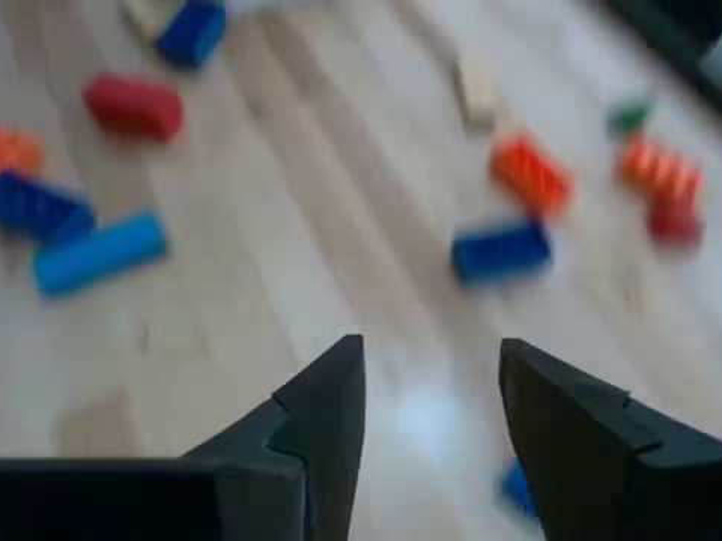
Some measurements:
Viewing this photo on a small screen that starts at the top and scrolls down, which of the red block at 136,107 or the blue block at 122,245 comes into view first?
The red block
After mirroring the image left-to-right, is the blue brick at 36,209 on the right or left side?
Right
